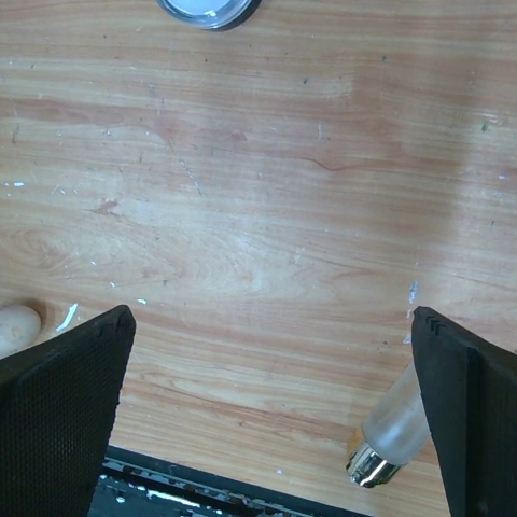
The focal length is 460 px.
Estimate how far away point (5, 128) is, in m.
0.328
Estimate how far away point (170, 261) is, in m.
0.323
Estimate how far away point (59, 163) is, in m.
0.324
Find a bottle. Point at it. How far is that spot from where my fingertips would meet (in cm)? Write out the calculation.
Where the fingertips would meet: pixel (273, 317), depth ≈ 14.9 cm
Bottle: pixel (392, 431), depth ≈ 27.8 cm
Ahead = object depth - fingertip depth = 27.8 - 14.9 = 12.9 cm
Right of the fingertips ≈ 6.7 cm
Down from the fingertips ≈ 8.6 cm
Total distance = sqrt(ahead^2 + right^2 + down^2) = sqrt(12.9^2 + 6.7^2 + 8.6^2) = 16.9 cm
